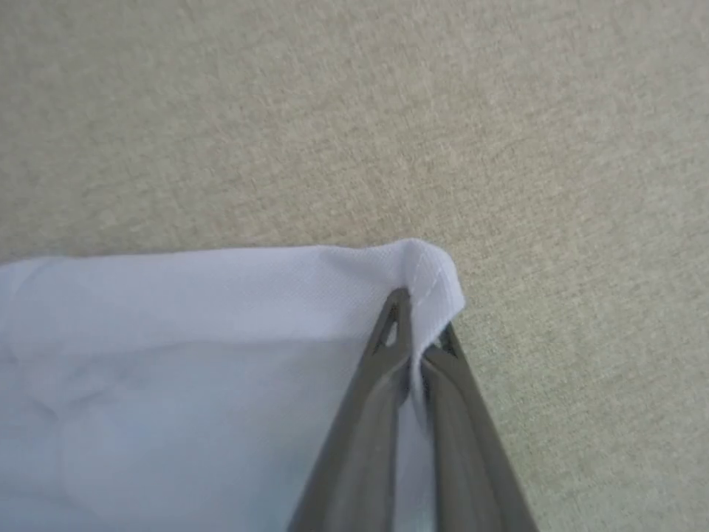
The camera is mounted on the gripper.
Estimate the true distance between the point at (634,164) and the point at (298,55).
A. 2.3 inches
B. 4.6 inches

B

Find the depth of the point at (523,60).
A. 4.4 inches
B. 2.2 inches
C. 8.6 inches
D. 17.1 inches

A

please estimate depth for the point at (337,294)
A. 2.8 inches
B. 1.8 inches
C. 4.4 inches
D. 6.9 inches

C

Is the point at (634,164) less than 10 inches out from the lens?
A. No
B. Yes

B

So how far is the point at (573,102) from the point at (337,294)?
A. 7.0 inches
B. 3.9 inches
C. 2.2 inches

B

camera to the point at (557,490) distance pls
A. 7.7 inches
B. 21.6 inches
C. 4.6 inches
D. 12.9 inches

C

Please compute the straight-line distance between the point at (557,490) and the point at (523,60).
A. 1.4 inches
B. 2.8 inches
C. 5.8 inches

C

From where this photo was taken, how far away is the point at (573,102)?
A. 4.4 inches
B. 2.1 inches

A

